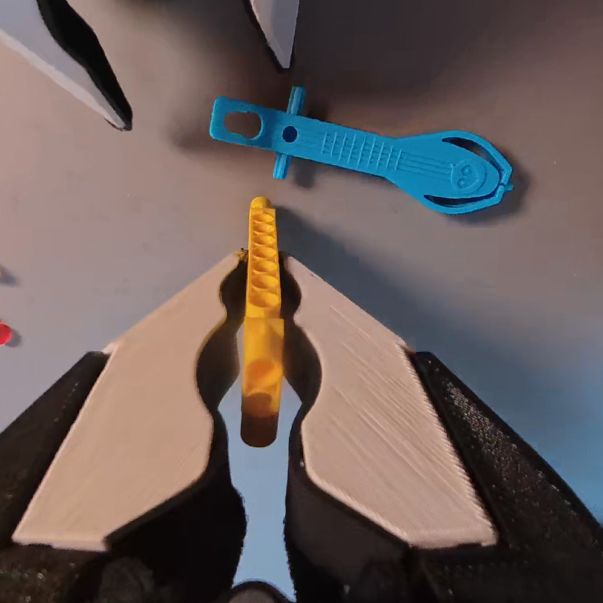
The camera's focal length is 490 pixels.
What's the as-the-crow-flies distance from pixel (334, 315) to the grey table at (503, 359)?
[A] 0.115 meters
[B] 0.063 meters
Answer:
[A]
Length of the straight line joining pixel (92, 315) and pixel (453, 66)?
[A] 0.686 meters
[B] 0.151 meters
[C] 0.322 meters
Answer:
[B]
Which sits closer to the camera, pixel (0, 345) or pixel (334, 315), in this frame?
[A] pixel (0, 345)
[B] pixel (334, 315)
Answer:
[B]
